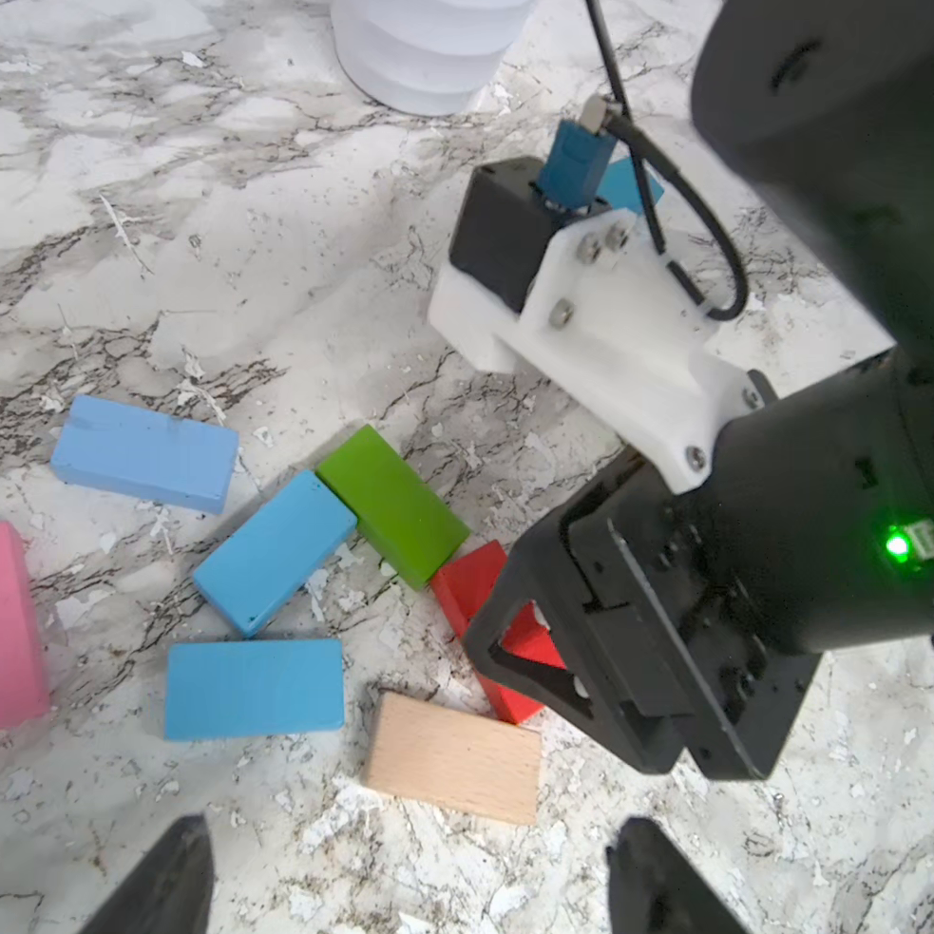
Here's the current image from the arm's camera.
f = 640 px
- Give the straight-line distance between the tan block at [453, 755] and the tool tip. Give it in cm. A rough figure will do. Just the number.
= 13
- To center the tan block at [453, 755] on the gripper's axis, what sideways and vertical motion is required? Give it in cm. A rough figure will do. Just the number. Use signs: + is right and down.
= [2, 9]
